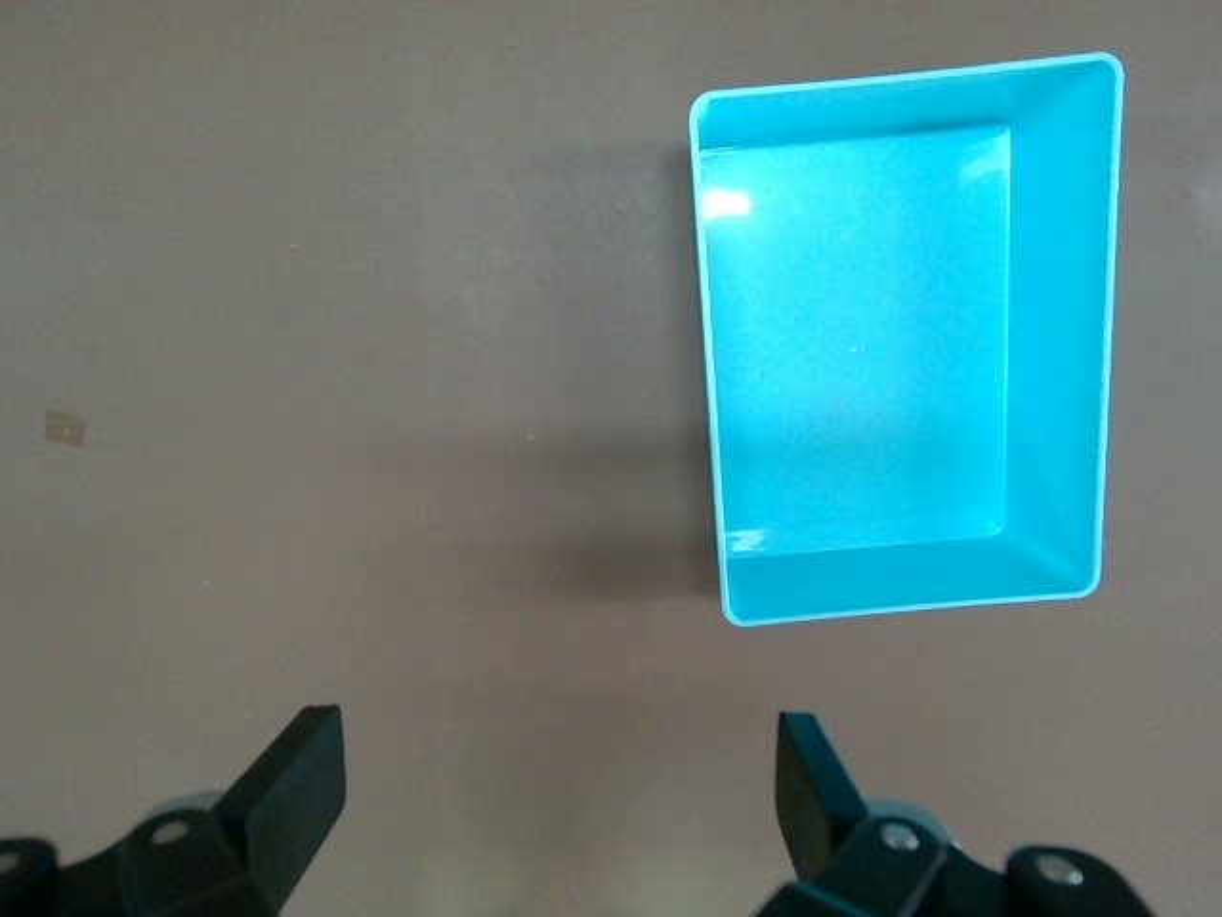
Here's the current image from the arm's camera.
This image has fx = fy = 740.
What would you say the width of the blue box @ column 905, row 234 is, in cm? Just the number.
24.8
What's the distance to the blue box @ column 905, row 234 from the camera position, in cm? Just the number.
51.6
